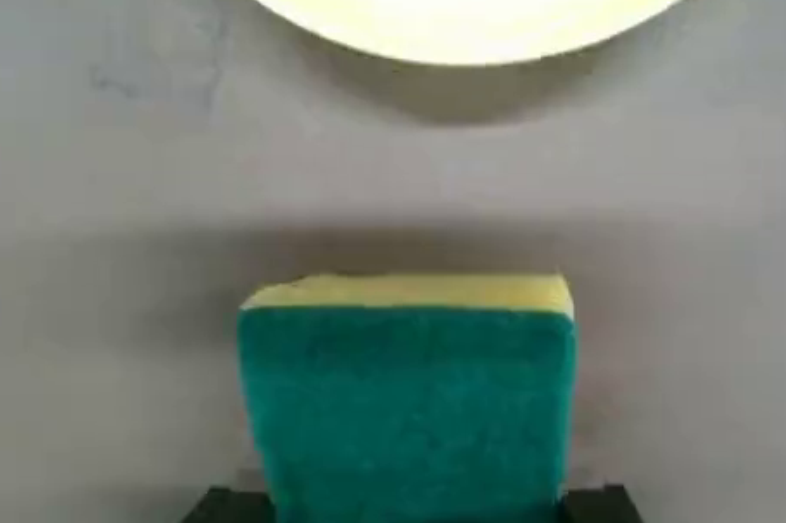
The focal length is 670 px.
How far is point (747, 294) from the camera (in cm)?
16.2
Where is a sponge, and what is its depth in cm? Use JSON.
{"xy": [410, 396], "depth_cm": 12.2}
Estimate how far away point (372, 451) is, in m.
0.125
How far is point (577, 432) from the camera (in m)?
0.169
